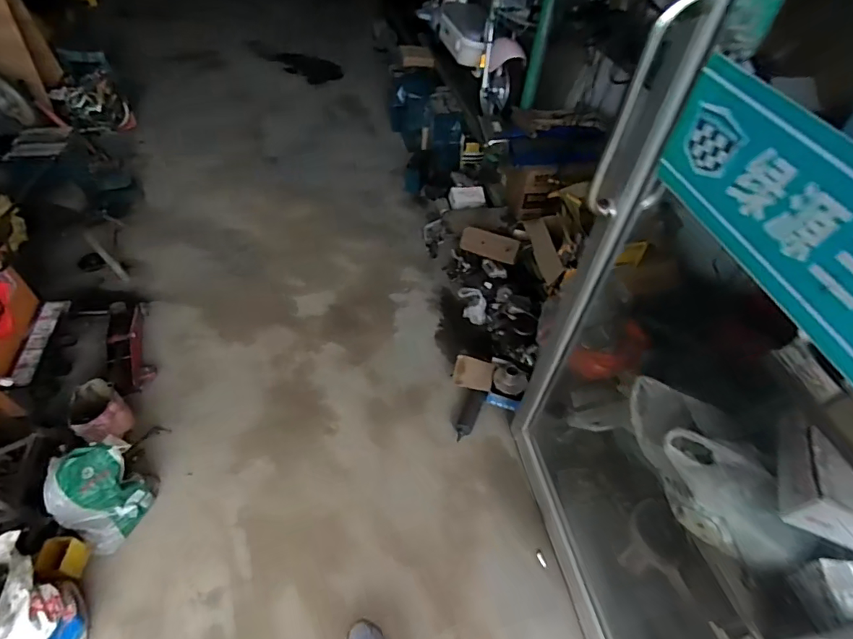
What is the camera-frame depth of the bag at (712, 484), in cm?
90.4
